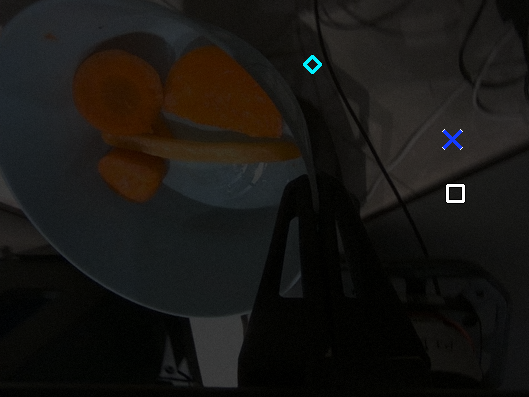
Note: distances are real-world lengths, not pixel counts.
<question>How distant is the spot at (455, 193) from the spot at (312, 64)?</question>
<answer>roughly 47.1cm</answer>
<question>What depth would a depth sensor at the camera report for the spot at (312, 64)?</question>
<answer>roughly 64.8cm</answer>
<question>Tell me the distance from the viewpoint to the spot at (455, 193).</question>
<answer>roughly 82.2cm</answer>
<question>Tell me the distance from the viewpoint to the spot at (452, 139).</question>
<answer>roughly 74.5cm</answer>
